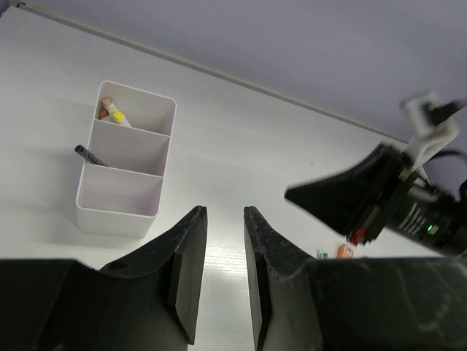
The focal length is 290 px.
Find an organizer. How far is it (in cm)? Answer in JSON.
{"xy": [119, 194], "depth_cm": 38.4}
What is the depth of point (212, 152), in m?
0.535
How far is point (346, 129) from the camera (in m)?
0.788
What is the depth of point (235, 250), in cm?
44.8
